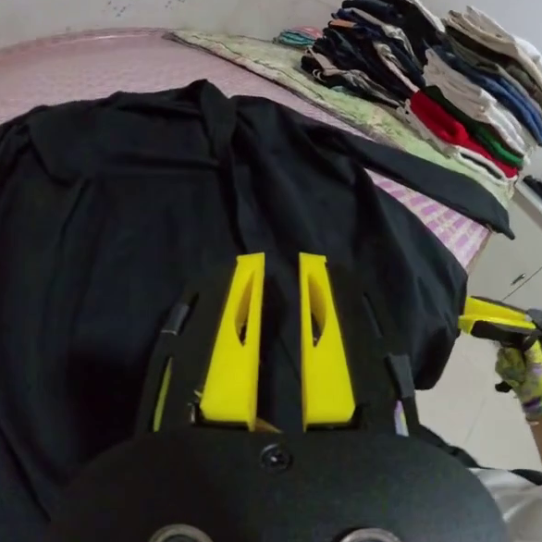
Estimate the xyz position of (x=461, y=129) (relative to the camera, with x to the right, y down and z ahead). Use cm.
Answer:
(44.6, -32.8, 45.0)

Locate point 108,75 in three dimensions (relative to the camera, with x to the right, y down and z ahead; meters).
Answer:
(-0.467, -0.533, 0.519)

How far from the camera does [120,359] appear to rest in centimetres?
14.9

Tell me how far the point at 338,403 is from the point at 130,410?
0.133 meters

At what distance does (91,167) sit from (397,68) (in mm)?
945

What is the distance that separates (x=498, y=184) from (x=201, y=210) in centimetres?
85.9

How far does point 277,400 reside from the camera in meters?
0.159

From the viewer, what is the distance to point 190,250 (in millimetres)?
217

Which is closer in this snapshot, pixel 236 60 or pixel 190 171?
pixel 190 171

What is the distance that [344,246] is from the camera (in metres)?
0.260

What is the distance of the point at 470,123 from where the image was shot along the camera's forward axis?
0.440m

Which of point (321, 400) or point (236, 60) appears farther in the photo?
point (236, 60)

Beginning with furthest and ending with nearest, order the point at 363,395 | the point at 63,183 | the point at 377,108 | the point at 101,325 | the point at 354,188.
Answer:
1. the point at 377,108
2. the point at 354,188
3. the point at 63,183
4. the point at 101,325
5. the point at 363,395

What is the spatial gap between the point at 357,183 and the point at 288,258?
159 millimetres

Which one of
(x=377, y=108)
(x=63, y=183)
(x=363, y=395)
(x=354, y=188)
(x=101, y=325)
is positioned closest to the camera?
(x=363, y=395)

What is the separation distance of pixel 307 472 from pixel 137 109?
19.57 inches

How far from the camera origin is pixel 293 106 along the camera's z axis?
587mm

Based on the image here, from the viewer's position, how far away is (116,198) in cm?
22.8

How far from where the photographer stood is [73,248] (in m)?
0.182

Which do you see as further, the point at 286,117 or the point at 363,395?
the point at 286,117

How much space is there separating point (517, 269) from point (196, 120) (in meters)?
1.553

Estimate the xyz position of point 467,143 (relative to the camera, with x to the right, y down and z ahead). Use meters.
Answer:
(0.472, -0.304, 0.468)

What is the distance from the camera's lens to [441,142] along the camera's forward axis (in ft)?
1.643
